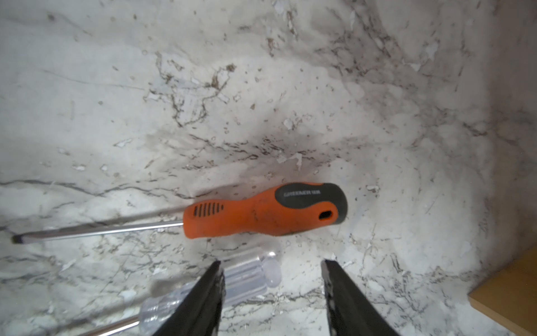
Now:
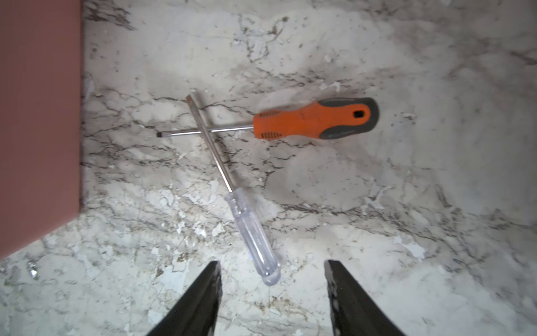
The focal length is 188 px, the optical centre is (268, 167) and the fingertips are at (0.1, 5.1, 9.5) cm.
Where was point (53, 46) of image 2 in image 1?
out of view
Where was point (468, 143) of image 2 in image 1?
[422, 211]
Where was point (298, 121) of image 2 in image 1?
[249, 221]
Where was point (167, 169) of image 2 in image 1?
[42, 288]
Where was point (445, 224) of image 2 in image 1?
[396, 287]
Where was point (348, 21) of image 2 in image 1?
[314, 79]
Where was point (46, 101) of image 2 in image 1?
out of view
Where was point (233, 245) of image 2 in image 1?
out of view
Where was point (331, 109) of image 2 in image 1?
[292, 210]
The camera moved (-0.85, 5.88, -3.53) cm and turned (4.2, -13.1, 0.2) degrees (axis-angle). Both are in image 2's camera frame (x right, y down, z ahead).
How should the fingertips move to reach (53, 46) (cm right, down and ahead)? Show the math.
Match in image 1: out of view, so can't triangulate
Estimated depth ≈ 11.0 cm
Right of the camera ≈ -12.7 cm
Down from the camera ≈ -6.6 cm
Offset = (right, down, depth) - fingertips = (-12.7, -6.6, 11.0) - (0.1, 5.1, 9.5) = (-12.8, -11.7, 1.5) cm
If I closed now, would that point be between the fingertips? no
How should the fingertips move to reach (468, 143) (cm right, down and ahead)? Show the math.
Match in image 1: (422, 211)
Lens distortion: small
With the camera's turn undone = (422, 211) rotated by (-4.2, 13.1, -0.2) degrees = (518, 239)
Parallax in y = 239 - 143 = 96 px
Pixels from centre = 239 - 167 = 72 px
Depth = (focal length · move down - pixels from centre · move ahead) / parallax = (188 · 5.88 - 72 · (-3.53)) / 96 = (1105.44 - (-254.16)) / 96 = 1359.6 / 96 = 14.2 cm
Right of the camera = (x - centre x) · depth / focal length = (468 - 268) · 14.2 / 188 = 15.1 cm
Down from the camera = (y - centre y) · depth / focal length = (143 - 167) · 14.2 / 188 = -1.8 cm
Offset = (right, down, depth) - fingertips = (15.1, -1.8, 14.2) - (0.1, 5.1, 9.5) = (15.0, -6.9, 4.7) cm
If I closed now, would that point be between the fingertips? no
